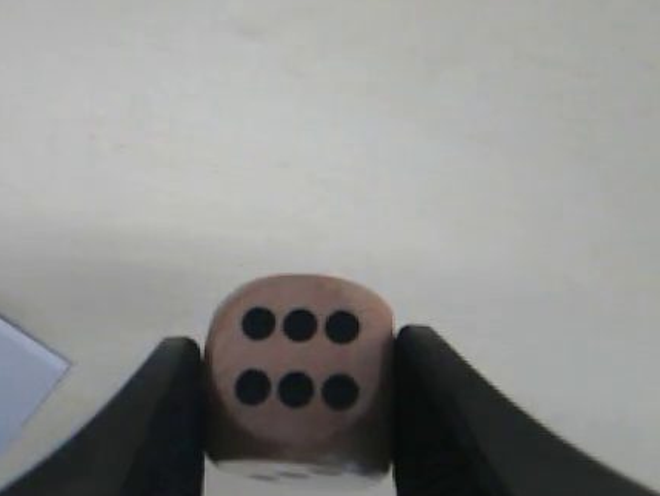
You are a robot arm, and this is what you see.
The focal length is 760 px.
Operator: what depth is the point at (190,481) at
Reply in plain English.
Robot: It's about 0.075 m away.
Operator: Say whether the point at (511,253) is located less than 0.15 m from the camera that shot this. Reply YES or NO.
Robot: NO
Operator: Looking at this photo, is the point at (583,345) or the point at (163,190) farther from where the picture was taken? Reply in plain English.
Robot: The point at (583,345), by depth.
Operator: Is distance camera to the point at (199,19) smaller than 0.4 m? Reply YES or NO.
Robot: YES
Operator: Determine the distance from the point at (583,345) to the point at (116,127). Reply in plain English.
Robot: Just about 0.191 m.
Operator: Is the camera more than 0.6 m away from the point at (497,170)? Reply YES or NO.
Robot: NO
